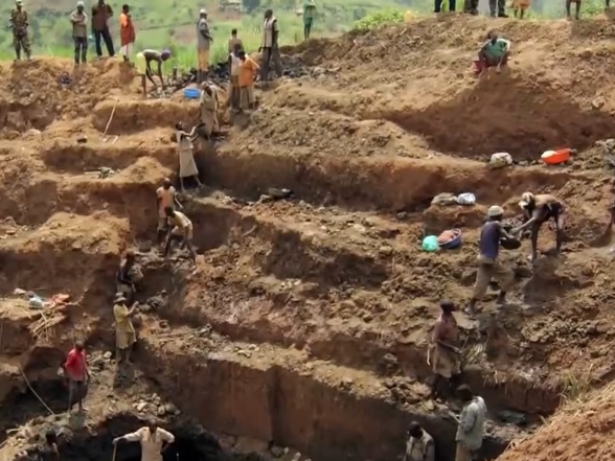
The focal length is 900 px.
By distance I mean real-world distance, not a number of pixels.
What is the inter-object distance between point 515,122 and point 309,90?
379 cm

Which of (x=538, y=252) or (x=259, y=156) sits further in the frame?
(x=259, y=156)

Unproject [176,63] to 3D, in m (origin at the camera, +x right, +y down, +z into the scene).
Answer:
(-2.99, -3.81, 20.29)

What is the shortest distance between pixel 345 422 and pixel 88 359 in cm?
414

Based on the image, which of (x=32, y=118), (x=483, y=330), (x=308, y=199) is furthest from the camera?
(x=32, y=118)

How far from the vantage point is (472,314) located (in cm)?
1110

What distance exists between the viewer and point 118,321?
12.5 meters

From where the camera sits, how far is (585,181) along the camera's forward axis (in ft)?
40.4

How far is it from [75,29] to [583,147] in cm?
982

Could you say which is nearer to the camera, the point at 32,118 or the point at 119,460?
the point at 119,460

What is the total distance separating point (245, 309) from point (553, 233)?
4.17 m

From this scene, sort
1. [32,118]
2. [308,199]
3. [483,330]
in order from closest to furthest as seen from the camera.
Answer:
[483,330], [308,199], [32,118]

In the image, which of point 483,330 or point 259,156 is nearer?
point 483,330

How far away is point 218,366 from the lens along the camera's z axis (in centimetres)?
1195

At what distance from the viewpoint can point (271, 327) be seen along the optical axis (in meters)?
12.2

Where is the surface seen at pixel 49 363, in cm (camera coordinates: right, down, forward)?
(-383, 198, 1295)

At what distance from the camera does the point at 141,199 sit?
567 inches

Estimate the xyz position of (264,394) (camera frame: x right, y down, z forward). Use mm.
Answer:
(-570, 2139, 11644)

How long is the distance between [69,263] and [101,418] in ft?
9.33

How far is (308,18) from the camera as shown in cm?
1804

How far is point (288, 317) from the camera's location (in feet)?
39.9

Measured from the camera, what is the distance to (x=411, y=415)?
10557 mm

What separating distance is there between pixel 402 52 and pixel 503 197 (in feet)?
15.9
